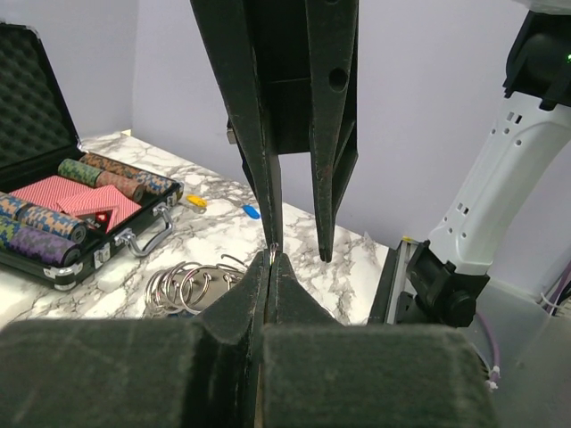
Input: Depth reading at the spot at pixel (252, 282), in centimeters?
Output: 10.8 centimeters
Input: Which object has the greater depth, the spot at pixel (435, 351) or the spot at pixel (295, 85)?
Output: the spot at pixel (295, 85)
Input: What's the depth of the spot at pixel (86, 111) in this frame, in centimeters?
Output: 77.1 centimeters
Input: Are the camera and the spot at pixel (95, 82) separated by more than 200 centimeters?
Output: no
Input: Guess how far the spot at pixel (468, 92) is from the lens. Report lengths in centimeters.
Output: 61.1 centimeters
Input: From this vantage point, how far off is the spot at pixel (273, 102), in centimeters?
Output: 18.1 centimeters
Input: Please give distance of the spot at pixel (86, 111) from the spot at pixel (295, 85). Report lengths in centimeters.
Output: 76.8 centimeters
